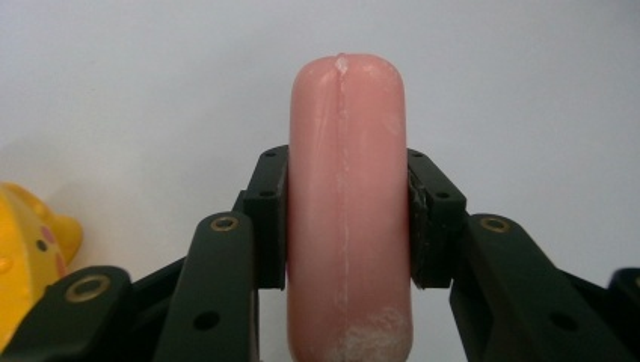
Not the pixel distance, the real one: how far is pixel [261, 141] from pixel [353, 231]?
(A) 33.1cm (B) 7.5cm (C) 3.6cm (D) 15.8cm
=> D
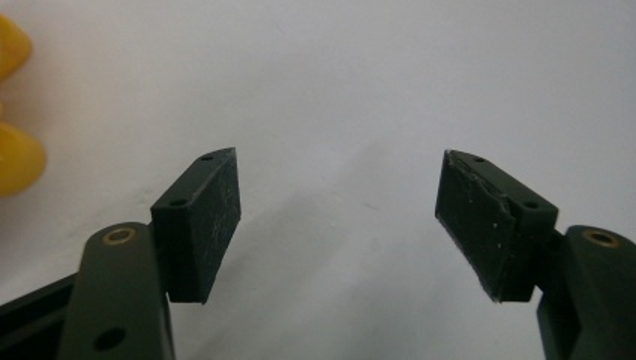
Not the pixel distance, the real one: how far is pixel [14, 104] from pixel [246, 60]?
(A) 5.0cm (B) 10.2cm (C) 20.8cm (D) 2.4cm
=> B
